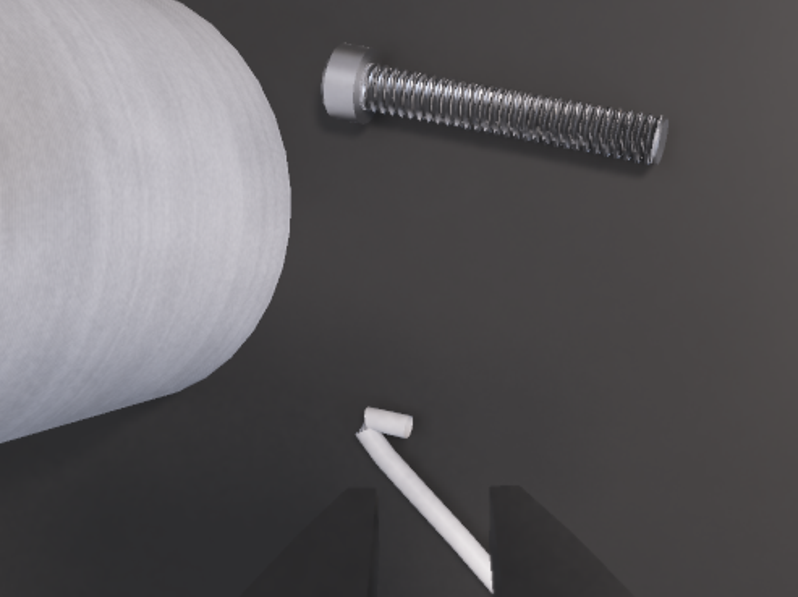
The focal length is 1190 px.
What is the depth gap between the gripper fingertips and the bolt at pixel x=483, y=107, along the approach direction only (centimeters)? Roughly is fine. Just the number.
10
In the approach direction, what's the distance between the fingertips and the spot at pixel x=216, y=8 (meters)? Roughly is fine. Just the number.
0.13
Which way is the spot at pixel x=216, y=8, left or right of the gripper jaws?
left
